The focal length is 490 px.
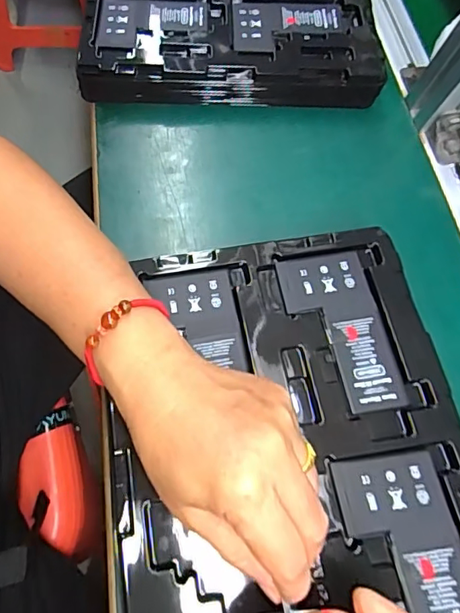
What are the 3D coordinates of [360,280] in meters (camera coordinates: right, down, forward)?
(0.091, -0.026, 0.382)

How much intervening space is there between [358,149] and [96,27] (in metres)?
0.271

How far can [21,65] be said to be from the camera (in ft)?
3.890

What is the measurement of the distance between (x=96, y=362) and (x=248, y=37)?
31.7 cm

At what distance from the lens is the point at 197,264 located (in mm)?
369

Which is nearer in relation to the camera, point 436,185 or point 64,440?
point 436,185

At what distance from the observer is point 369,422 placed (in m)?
0.364

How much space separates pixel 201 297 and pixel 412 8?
918mm

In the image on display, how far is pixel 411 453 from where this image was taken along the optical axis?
36.3cm

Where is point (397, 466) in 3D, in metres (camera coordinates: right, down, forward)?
(0.097, 0.087, 0.361)

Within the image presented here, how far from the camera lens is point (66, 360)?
22.18 inches

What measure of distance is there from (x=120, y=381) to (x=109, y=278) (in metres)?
0.062

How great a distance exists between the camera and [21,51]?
3.760ft

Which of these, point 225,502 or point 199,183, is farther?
point 199,183

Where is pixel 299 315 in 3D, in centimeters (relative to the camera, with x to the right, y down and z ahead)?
(4.6, 0.0, 37.3)

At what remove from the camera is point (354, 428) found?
0.361 metres

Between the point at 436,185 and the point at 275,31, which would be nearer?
the point at 275,31

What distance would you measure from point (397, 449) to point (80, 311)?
21.4cm

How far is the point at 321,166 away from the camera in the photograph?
1.442 ft

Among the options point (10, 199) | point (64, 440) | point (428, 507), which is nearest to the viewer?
point (10, 199)

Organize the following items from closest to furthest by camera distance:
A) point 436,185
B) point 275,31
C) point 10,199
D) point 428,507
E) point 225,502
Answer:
point 225,502
point 10,199
point 428,507
point 275,31
point 436,185

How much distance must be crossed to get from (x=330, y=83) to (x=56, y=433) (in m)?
0.498

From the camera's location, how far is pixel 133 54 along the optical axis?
1.282 feet
